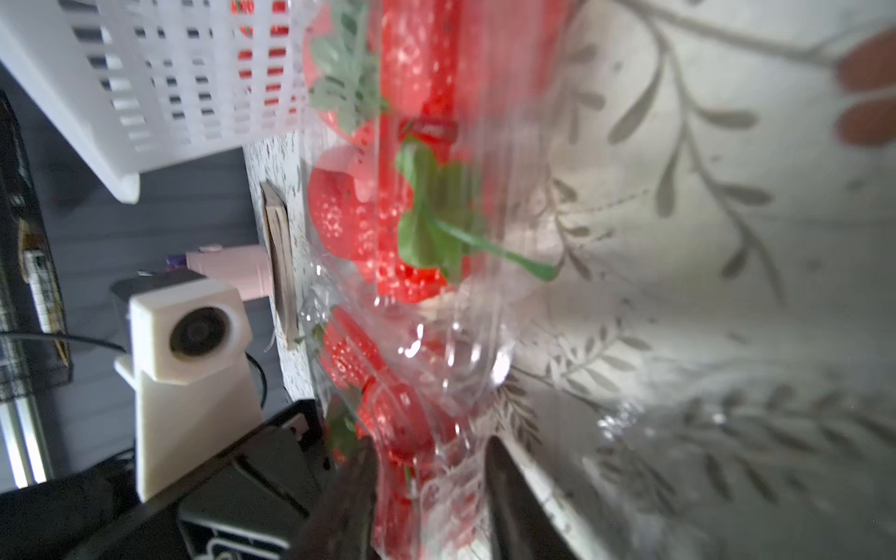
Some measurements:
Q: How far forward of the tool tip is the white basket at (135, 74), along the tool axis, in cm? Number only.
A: 9.4
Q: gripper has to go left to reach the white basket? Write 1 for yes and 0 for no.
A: 1
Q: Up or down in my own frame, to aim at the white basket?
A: up
